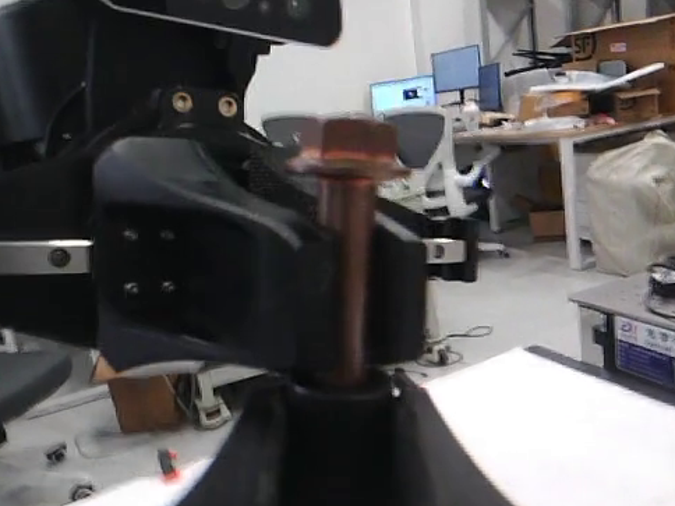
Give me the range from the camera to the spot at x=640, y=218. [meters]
About 2.771 m.
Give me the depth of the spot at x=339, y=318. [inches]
The camera is 4.0 in from the spot at x=339, y=318.
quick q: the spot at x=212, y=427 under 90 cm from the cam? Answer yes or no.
No.
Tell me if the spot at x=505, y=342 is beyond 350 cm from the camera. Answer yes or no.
No.
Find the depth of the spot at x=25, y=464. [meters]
About 2.165 m from the camera.
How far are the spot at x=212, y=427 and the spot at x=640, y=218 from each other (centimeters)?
About 186.0 cm.
